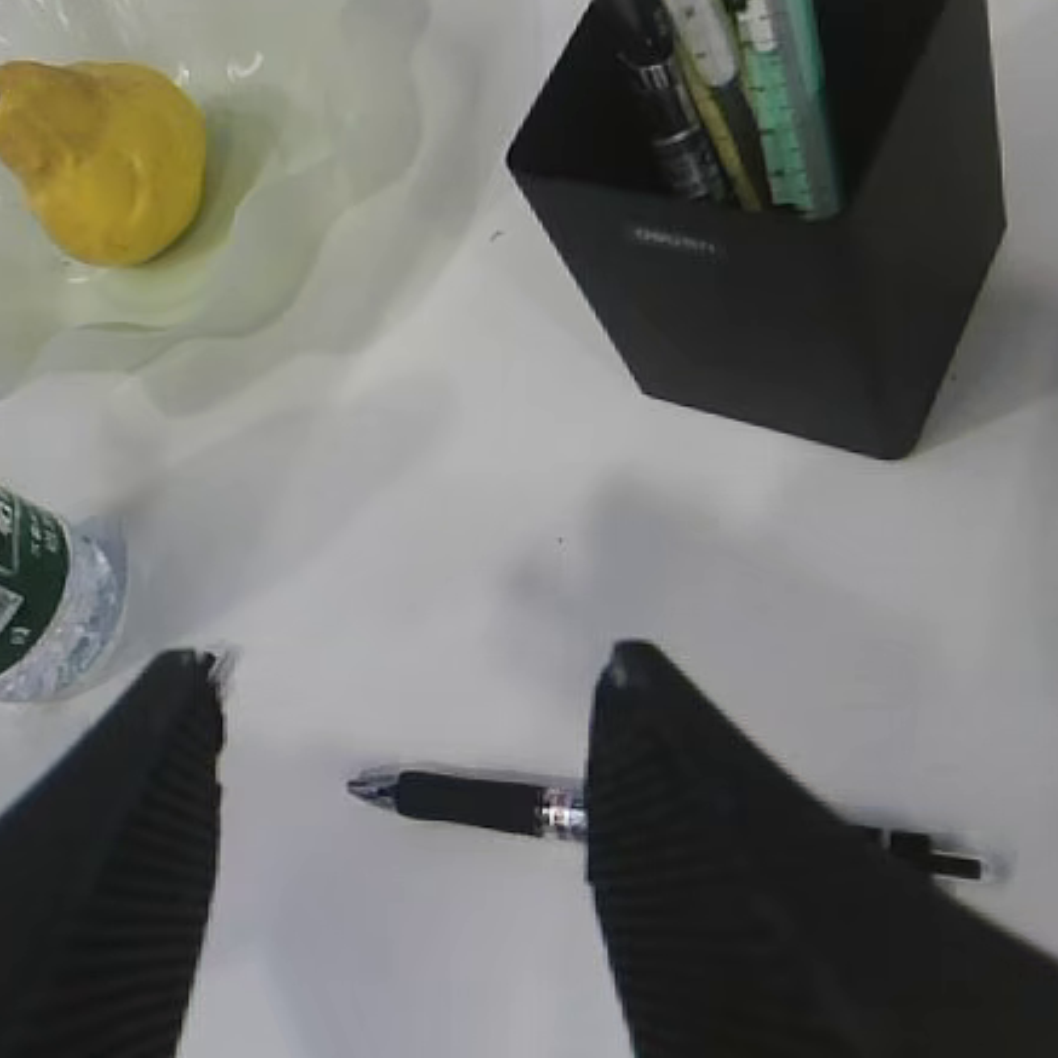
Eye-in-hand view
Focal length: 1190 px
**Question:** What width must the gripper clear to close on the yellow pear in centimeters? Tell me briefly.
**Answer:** Approximately 6.5 cm.

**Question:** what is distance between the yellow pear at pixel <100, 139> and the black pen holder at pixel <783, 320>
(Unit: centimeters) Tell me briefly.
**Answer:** About 25.7 cm, straight-line.

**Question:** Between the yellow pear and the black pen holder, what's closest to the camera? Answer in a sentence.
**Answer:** It looks like the black pen holder is nearer.

